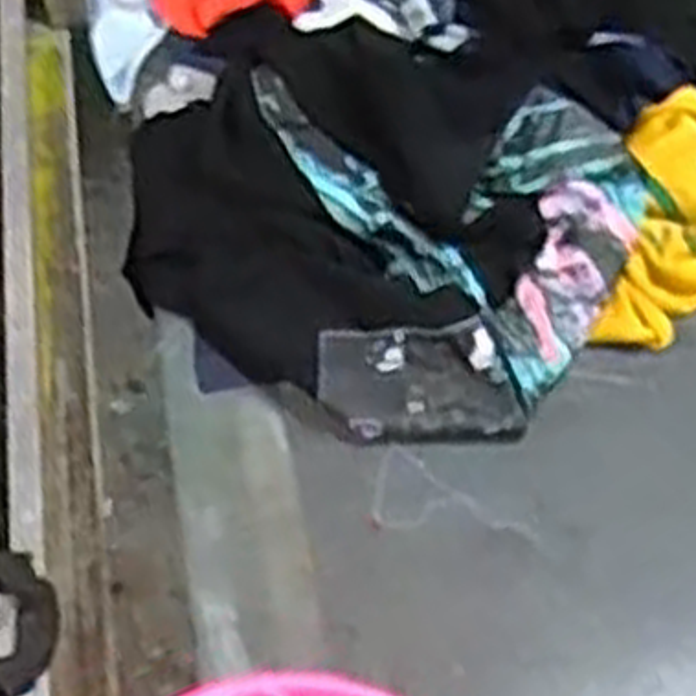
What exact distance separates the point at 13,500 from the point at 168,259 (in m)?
0.190

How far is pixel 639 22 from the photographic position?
38.20 inches

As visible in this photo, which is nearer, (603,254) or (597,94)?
(603,254)

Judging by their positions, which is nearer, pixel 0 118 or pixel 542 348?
pixel 542 348

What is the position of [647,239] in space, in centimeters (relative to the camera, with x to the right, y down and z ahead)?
(18.6, -6.7, 87.5)

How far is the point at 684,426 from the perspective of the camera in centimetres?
82.7

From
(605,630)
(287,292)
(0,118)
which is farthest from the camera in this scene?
(0,118)

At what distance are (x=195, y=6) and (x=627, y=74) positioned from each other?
0.320m

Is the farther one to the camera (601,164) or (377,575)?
(601,164)

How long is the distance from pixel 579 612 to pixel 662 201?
0.897 ft

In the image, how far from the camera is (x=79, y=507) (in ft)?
2.563

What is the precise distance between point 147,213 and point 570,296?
27.9cm

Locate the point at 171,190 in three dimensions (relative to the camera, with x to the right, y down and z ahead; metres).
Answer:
(-0.116, -0.104, 0.929)

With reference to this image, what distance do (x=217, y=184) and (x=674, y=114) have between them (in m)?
0.300

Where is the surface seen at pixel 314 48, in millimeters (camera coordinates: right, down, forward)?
(-22, -201, 940)

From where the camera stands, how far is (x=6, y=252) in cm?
87.3

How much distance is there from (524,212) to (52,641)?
36.4cm

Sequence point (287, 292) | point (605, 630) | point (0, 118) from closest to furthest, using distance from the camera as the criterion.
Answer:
point (605, 630) → point (287, 292) → point (0, 118)

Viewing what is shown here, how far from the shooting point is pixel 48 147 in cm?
94.7

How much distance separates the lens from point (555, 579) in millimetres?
772

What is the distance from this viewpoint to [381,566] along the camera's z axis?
768 mm

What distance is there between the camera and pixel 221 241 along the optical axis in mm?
878

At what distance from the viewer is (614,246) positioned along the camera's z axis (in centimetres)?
85.7
